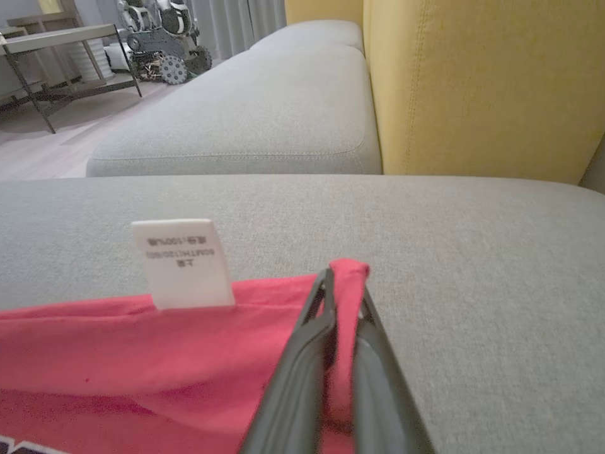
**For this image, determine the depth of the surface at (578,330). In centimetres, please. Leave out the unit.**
17

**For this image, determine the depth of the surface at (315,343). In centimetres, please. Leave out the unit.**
7

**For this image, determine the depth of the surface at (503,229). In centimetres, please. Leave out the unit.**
27

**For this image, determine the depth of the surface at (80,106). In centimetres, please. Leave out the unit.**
236

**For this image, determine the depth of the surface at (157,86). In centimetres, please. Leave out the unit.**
262

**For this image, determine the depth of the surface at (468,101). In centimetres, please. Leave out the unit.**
40

